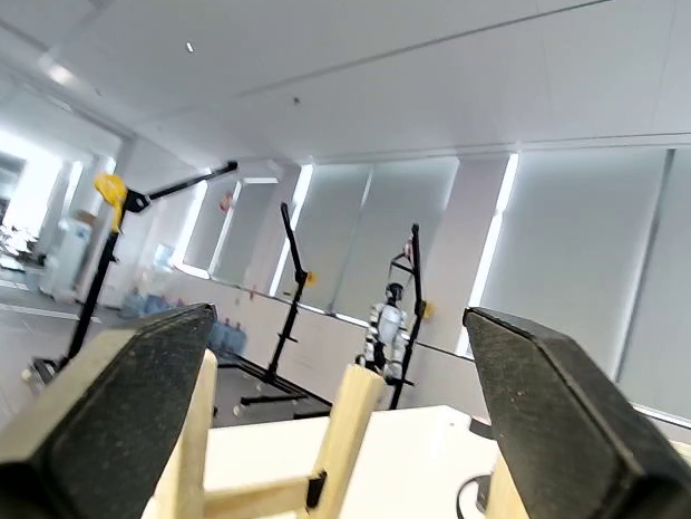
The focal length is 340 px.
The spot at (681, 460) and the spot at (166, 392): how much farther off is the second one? 1.0 in
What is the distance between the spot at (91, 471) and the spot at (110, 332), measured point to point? 1.0 in
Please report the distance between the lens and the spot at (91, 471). 2.2 in
